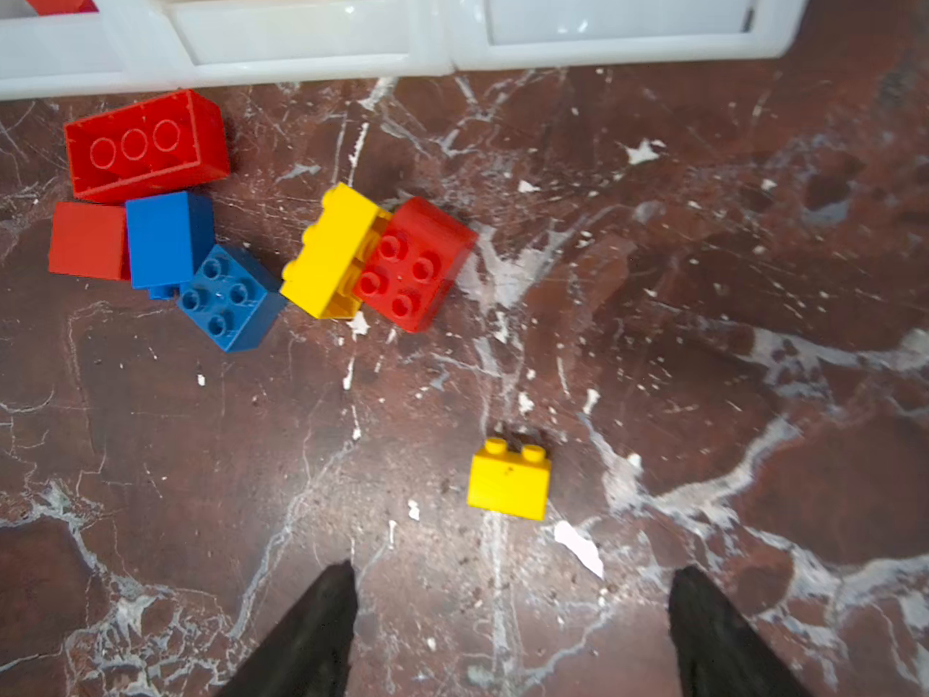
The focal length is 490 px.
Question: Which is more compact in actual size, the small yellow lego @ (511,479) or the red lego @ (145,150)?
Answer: The small yellow lego.

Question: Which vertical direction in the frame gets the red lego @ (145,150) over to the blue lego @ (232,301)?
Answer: Down.

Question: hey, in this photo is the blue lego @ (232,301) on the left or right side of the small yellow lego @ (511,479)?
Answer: Left.

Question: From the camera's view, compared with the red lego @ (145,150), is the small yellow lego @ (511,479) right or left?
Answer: Right.

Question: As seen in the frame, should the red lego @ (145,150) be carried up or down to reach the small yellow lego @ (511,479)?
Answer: Down.

